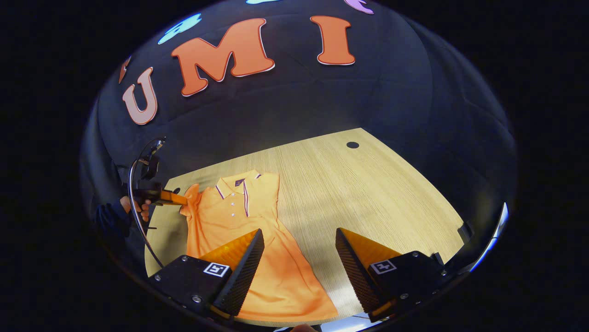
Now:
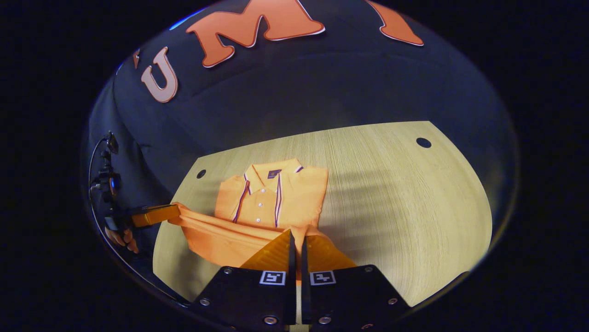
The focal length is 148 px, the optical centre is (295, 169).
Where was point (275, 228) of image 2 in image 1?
[247, 217]
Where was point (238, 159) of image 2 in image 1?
[207, 175]
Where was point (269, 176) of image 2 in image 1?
[236, 184]
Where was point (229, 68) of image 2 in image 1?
[202, 98]
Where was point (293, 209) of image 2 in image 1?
[258, 203]
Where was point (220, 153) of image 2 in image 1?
[190, 172]
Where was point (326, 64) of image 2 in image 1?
[274, 96]
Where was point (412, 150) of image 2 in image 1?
[343, 152]
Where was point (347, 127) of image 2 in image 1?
[292, 143]
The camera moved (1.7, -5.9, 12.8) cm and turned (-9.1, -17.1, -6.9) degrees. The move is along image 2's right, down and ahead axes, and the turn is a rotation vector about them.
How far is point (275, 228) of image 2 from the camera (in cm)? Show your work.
In image 1: (247, 217)
Lens distortion: too large to triangulate
Estimated depth ≈ 26.9 cm
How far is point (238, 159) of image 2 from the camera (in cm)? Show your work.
In image 1: (207, 175)
Lens distortion: too large to triangulate
Estimated depth ≈ 51.9 cm
